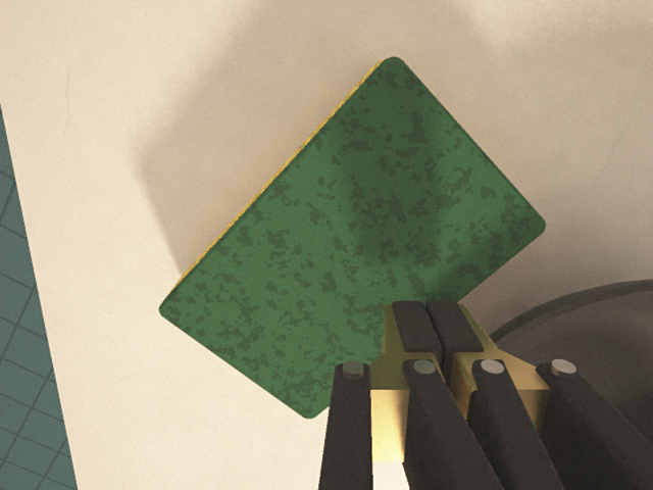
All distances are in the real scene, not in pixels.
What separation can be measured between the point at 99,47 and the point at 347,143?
84 mm

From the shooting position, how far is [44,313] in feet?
0.531

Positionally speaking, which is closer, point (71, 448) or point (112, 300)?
point (112, 300)

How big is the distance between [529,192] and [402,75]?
2.71 inches

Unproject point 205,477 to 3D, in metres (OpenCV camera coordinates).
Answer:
(-0.059, 0.113, 0.197)

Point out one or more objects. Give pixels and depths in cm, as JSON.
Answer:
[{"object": "sponge", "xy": [351, 240], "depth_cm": 12.4}]

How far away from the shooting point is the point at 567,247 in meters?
0.151

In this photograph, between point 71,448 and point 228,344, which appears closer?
point 228,344

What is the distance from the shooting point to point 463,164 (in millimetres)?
115

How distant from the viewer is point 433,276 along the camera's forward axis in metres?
0.128

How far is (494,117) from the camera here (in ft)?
0.439

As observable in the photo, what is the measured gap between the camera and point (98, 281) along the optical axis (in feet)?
0.513

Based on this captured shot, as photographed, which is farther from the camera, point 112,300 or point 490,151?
point 112,300

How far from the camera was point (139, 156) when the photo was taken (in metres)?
0.138

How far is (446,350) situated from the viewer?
0.314 feet

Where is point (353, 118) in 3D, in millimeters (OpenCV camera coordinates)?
(7, -34, 110)

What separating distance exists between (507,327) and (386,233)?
0.159 feet

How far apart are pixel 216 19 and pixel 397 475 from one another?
206mm
